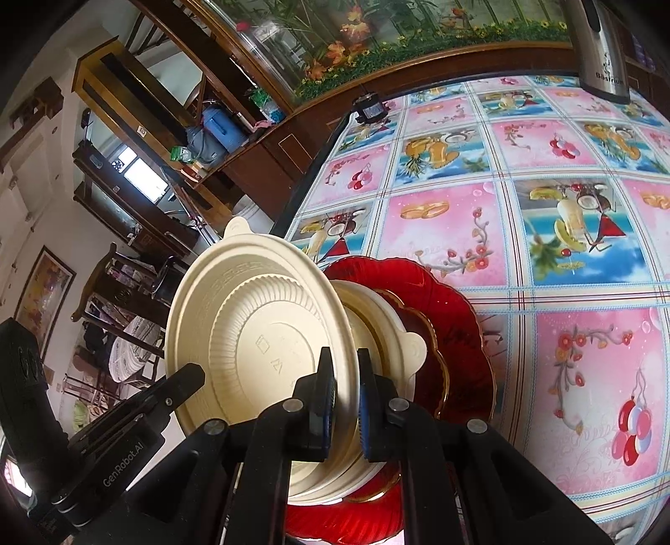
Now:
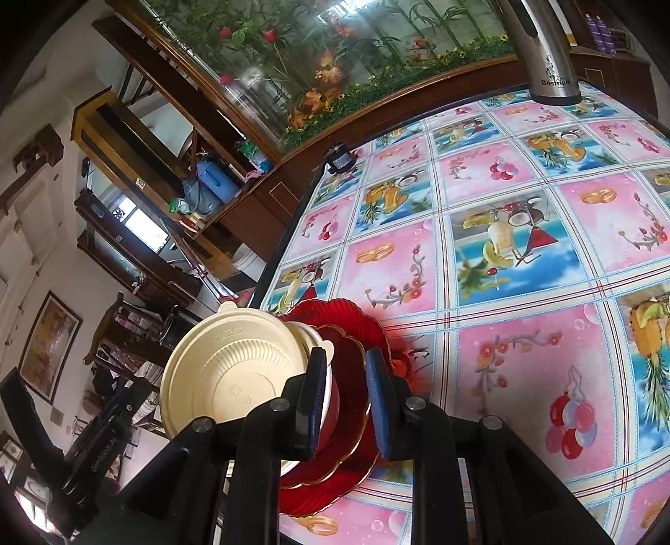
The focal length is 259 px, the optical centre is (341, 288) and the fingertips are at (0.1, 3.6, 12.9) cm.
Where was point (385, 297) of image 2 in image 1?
[442, 262]
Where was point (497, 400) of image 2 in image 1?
[572, 399]
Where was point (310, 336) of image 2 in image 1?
[367, 296]
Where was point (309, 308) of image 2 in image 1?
[354, 265]
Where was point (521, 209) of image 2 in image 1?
[588, 192]
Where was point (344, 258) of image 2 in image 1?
[383, 211]
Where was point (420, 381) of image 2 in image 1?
[492, 371]
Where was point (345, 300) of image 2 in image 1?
[406, 259]
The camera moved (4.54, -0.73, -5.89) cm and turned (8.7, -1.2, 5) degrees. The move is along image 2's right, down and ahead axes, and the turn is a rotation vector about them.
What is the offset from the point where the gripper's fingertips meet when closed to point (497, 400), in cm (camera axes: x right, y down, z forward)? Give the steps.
Match in image 1: (572, 399)
Lens distortion: too large to triangulate
Estimated depth ≈ 14.5 cm
Right of the camera ≈ 10.9 cm
Down from the camera ≈ 7.8 cm
Offset = (right, down, depth) - fingertips = (10.9, 7.8, 14.5) - (0.1, 3.6, 12.9) = (10.8, 4.2, 1.6) cm
Would closing now pinch that exact spot? no
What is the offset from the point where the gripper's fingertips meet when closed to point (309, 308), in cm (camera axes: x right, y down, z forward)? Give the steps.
Match in image 1: (354, 265)
Lens distortion: small
Corrected for the turn = (354, 265) rotated by (-8.7, 1.2, -5) degrees = (359, 303)
Parallax in x = 359 - 309 = 50 px
Pixels from centre = 359 - 341 = 18 px
Depth = (focal length * move right - pixels from centre * move ahead) / parallax = (259 * 4.54 - 18 * (-5.89)) / 50 = (1175.86 - (-106.02)) / 50 = 1281.88 / 50 = 25.6 cm
Right of the camera = (x - centre x) * depth / focal length = (309 - 341) * 25.6 / 259 = -3.2 cm
Down from the camera = (y - centre y) * depth / focal length = (308 - 288) * 25.6 / 259 = 2.0 cm
Offset = (right, down, depth) - fingertips = (-3.2, 2.0, 25.6) - (0.1, 3.6, 12.9) = (-3.3, -1.6, 12.7) cm
Would closing now pinch that exact spot? no
